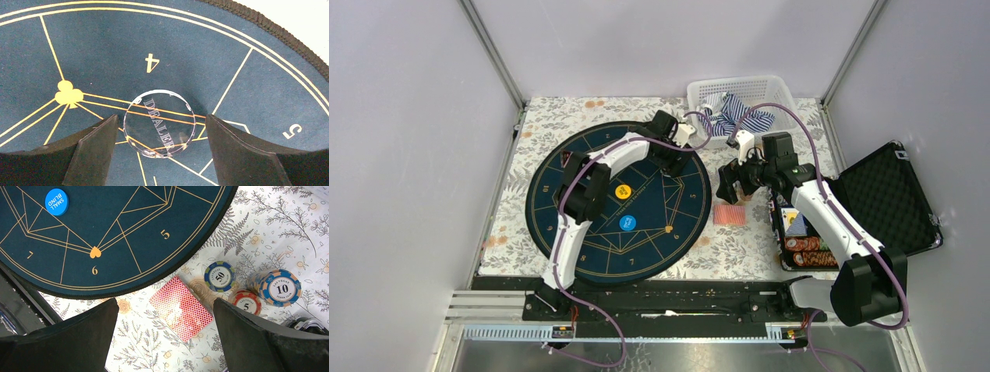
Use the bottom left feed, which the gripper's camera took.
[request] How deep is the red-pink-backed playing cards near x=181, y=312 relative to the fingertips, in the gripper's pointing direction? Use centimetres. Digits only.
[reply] 5.4
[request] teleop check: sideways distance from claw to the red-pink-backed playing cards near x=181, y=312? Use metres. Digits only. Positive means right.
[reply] 0.025
